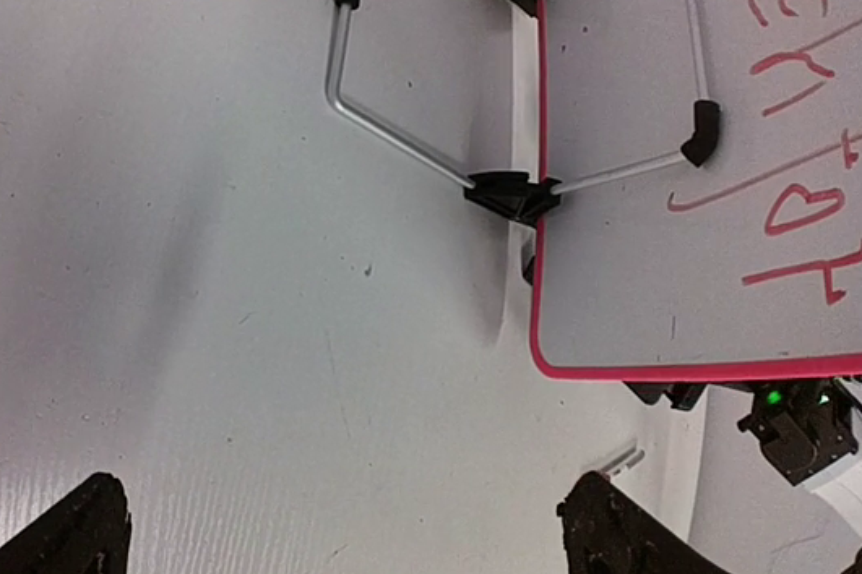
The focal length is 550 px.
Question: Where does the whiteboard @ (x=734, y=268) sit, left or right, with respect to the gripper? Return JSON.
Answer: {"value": "right"}

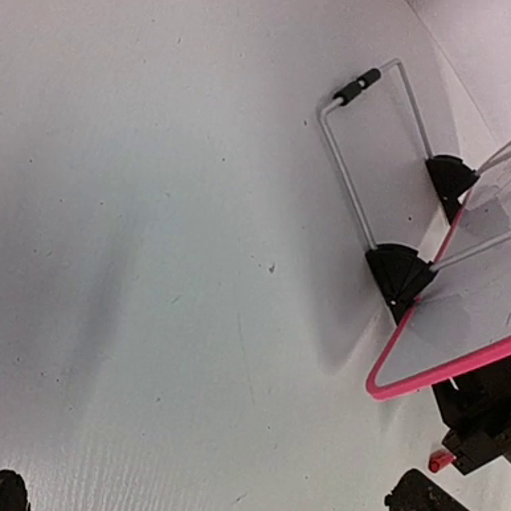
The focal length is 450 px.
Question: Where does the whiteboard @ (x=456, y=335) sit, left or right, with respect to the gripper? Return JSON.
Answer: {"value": "right"}

